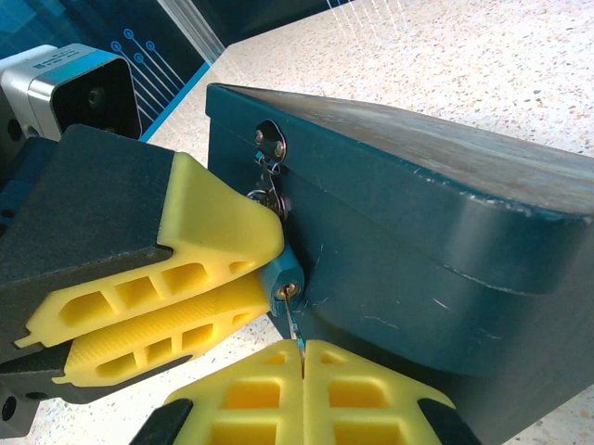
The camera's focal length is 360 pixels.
So how far away from us is point [333, 151] in this picture? (Unit: inches) Return JSON.
Answer: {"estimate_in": 3.5}
the depth at the thin metal key seen at [293, 322]? (Unit: inches) Return JSON.
Answer: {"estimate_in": 4.4}
distance point [301, 193] and the thin metal key seen at [293, 322]
(Unit: inches) Return JSON.
Answer: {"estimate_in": 1.6}
Estimate how far point [333, 151] lies from point [323, 134] in the physical scene. (Unit: inches) Return JSON.
Answer: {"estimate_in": 0.2}
From the camera, how far is point [245, 327]? (Unit: inches) Return JSON.
Answer: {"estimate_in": 10.5}
Quick one: depth of point [80, 57]? (Unit: inches) Return JSON.
Answer: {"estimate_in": 5.4}
